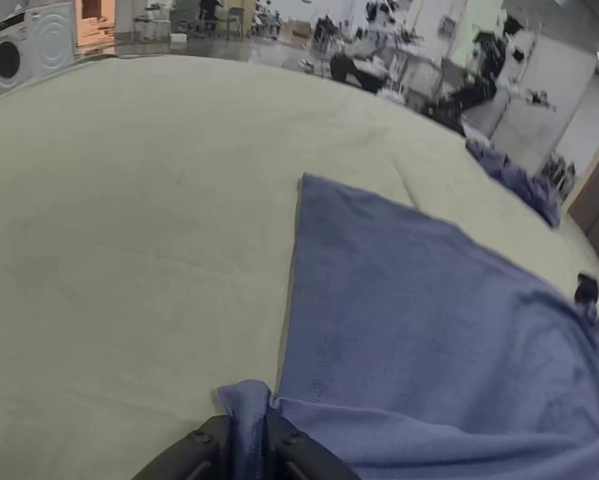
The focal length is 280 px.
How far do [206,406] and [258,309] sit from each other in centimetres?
5.5

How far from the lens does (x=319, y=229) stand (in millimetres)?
195

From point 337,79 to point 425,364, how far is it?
403.8cm

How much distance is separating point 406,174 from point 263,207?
0.708 feet

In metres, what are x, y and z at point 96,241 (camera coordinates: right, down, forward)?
(-0.117, -0.004, 0.137)

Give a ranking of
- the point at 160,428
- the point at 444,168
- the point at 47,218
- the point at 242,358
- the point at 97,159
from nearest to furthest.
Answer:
1. the point at 160,428
2. the point at 242,358
3. the point at 47,218
4. the point at 97,159
5. the point at 444,168

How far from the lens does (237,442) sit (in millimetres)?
80

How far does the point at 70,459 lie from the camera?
57 millimetres

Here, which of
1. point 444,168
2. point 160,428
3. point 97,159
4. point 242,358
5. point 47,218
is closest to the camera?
point 160,428

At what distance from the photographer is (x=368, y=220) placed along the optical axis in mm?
221

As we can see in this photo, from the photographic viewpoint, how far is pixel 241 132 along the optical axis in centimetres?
28.9

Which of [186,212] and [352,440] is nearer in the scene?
[352,440]

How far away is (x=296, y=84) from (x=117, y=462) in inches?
25.84

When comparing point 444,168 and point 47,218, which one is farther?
point 444,168

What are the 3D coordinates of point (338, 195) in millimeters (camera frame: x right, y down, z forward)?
(32, -37, 234)

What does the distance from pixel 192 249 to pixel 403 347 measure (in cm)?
12.9

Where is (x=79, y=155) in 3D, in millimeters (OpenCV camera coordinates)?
(-192, -89, 201)

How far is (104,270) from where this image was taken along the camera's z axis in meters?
0.125

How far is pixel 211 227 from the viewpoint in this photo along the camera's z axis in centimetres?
17.0

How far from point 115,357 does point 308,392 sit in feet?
0.280

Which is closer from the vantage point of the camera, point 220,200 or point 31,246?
point 31,246

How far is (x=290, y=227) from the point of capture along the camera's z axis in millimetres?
190

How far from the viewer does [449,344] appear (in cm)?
15.3
